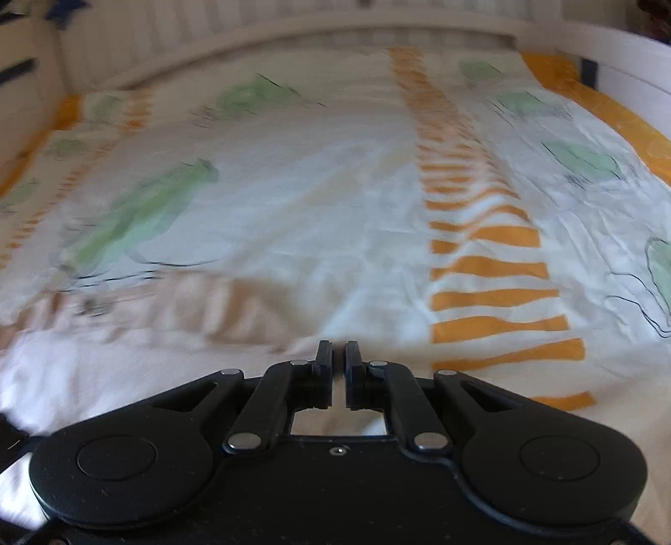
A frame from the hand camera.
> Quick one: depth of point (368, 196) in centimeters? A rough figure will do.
around 30 centimetres
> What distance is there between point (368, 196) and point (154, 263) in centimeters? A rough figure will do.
around 22 centimetres
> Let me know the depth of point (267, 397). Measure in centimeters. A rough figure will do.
around 7 centimetres
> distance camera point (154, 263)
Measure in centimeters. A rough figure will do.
around 27 centimetres
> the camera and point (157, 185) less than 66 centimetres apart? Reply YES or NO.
YES
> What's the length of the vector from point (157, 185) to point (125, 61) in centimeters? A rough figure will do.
around 93 centimetres
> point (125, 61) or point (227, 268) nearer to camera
point (227, 268)
